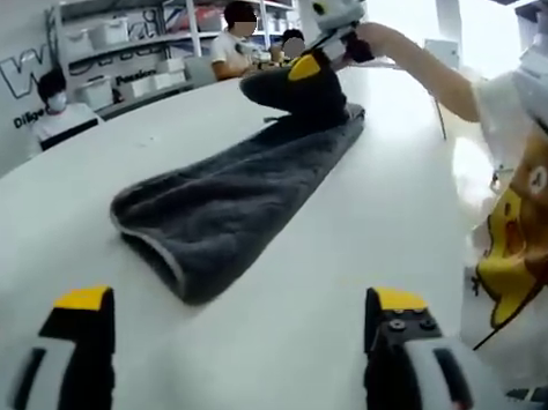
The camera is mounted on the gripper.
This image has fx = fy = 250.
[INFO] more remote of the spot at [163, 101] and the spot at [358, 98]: spot at [163, 101]
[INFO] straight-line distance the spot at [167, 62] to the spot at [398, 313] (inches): 109.7
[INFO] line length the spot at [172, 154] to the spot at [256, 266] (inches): 12.1
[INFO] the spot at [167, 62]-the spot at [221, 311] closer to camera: spot at [221, 311]
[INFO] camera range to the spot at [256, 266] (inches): 7.6
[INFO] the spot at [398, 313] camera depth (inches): 3.3
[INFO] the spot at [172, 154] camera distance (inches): 16.1
